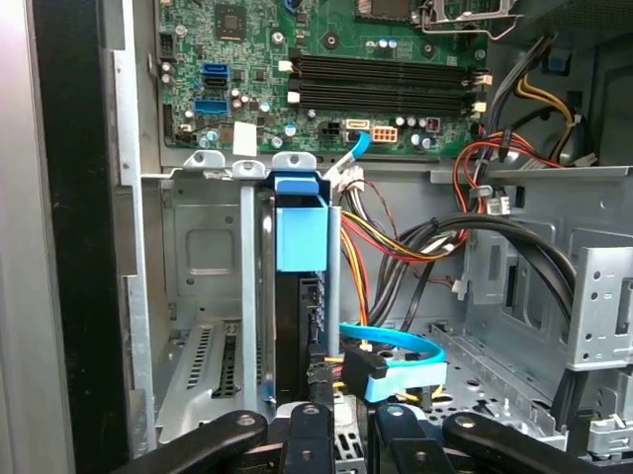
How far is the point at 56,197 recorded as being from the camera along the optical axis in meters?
0.126

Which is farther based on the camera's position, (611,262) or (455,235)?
(455,235)

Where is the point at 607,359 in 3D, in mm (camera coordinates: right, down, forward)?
(143, 58, 190)

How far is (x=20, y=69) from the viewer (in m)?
0.267

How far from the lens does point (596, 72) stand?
332mm

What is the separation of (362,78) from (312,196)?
0.165 meters

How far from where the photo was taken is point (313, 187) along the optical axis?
0.499ft

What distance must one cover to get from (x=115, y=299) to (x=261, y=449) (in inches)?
2.92

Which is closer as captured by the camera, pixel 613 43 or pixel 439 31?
pixel 439 31

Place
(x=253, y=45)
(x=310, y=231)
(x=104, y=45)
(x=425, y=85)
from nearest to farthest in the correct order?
(x=104, y=45) < (x=310, y=231) < (x=253, y=45) < (x=425, y=85)

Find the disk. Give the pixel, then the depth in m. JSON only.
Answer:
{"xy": [300, 297], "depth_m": 0.168}

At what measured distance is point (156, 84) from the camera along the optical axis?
0.273 m

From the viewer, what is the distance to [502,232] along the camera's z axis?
0.814ft

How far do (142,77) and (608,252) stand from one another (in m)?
0.271

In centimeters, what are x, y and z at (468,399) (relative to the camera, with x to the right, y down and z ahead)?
(9.2, 9.6, 23.6)

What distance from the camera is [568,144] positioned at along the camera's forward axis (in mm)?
333

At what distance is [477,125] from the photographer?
0.306 metres

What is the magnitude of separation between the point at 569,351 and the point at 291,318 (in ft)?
0.452
